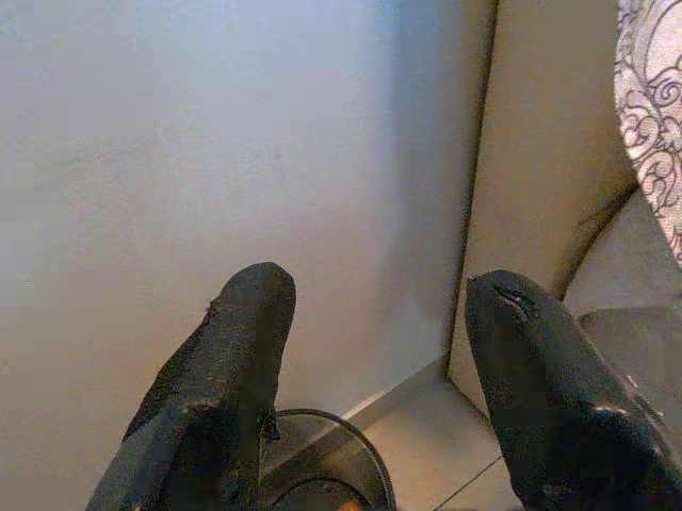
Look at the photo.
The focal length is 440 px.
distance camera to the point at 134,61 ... 10.9 in
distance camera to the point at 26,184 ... 11.3 in
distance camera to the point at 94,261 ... 13.5 in
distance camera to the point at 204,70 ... 12.0 in
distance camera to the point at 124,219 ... 13.2 in
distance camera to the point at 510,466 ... 3.2 in
